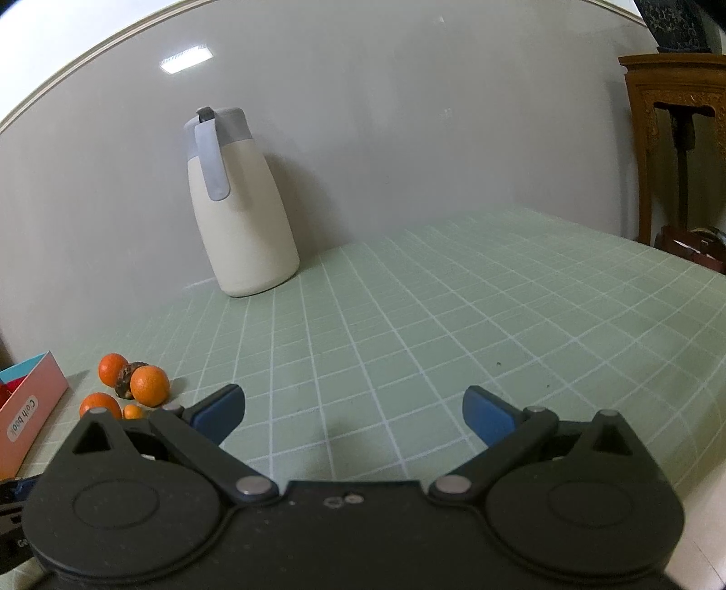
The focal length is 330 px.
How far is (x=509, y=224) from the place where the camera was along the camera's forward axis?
48.3 cm

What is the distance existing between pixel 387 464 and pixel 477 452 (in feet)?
0.157

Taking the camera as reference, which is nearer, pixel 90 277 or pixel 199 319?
pixel 199 319

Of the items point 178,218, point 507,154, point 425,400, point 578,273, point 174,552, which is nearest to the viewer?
point 174,552

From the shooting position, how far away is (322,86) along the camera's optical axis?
47.9cm

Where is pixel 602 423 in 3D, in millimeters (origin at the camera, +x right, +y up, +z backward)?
(68, -32, -70)

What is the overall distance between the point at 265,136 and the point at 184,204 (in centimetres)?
18.2

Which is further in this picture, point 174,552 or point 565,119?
point 565,119

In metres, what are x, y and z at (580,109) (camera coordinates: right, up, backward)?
(0.519, 0.457, -0.548)

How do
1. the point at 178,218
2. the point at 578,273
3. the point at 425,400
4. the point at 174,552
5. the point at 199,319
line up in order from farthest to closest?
the point at 178,218 > the point at 199,319 > the point at 578,273 > the point at 425,400 > the point at 174,552

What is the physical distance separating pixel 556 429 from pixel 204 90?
0.626m

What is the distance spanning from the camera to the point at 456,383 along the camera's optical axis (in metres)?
0.211

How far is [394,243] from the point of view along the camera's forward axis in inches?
20.68

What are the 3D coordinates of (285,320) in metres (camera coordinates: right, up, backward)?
(-0.076, -0.015, -0.365)

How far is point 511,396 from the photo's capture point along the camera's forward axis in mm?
185

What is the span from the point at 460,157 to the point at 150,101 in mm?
575

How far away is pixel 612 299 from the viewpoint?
0.777 feet

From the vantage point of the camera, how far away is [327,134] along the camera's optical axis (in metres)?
0.513

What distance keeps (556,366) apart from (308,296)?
29.3cm

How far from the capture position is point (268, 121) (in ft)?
1.602

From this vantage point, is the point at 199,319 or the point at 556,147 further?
the point at 556,147

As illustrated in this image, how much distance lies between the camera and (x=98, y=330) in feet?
1.745

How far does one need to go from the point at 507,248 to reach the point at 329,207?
0.304 meters
